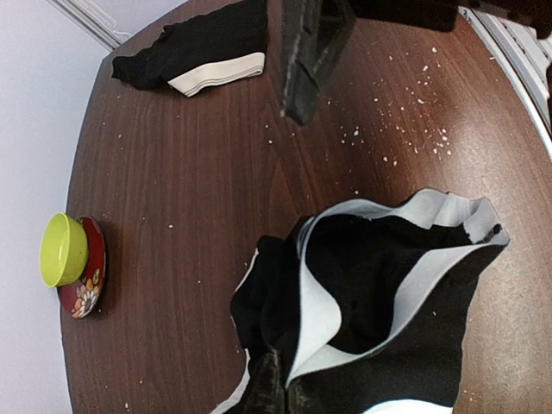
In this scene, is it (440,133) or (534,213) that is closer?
(534,213)

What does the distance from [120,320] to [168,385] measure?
0.11 metres

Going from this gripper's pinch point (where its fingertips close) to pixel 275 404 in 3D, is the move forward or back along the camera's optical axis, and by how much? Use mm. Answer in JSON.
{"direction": "back", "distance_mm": 30}

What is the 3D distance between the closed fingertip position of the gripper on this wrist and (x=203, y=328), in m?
0.21

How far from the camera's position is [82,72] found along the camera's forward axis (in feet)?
1.68

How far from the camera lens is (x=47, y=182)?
1.362ft

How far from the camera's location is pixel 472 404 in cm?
17.0

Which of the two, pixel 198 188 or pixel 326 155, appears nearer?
pixel 326 155

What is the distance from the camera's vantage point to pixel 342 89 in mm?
288

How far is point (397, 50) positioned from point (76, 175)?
0.57m

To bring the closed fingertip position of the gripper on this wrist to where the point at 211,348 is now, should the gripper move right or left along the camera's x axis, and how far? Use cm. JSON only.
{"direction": "left", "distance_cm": 7.4}

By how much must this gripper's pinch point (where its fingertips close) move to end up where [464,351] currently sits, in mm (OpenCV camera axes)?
(145, 57, 93)

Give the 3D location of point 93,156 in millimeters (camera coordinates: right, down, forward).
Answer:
(-347, -108, 446)

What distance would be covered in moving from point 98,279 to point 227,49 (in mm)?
369

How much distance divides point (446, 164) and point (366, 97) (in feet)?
0.35

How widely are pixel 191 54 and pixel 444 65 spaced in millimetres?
340

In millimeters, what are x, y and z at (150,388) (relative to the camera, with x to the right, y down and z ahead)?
(-160, 208, 282)

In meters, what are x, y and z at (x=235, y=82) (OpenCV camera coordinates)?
(-0.063, -0.175, 0.350)

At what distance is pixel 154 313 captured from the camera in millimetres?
304

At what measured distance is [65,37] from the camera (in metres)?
0.46

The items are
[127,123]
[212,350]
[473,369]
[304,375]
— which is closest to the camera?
[304,375]

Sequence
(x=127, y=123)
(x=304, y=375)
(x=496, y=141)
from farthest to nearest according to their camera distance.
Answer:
(x=127, y=123)
(x=496, y=141)
(x=304, y=375)

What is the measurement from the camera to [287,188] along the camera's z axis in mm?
282

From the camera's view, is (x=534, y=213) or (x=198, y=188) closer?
(x=534, y=213)

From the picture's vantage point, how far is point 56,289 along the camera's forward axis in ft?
1.28

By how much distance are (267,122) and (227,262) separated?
0.521ft

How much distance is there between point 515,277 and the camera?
0.605 ft
